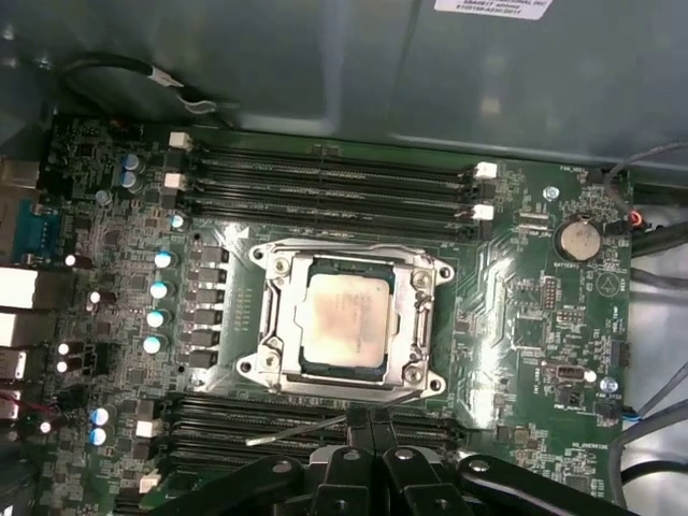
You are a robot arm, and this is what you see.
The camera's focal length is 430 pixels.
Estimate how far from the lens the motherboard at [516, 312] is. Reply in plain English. Measured from the camera, the motherboard at [516, 312] is 21.5 cm away.
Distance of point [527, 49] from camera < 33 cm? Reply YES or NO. YES.
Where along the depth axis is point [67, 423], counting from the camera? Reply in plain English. In camera coordinates, point [67, 423] has a depth of 20.6 cm.
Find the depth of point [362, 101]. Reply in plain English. From where the picture was taken, point [362, 101] is about 18.0 cm away.
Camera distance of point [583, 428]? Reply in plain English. From where the picture was taken, point [583, 428] is about 21.1 cm away.
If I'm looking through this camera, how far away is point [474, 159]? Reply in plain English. Seen from the camera, point [474, 159] lies at a depth of 21.8 cm.
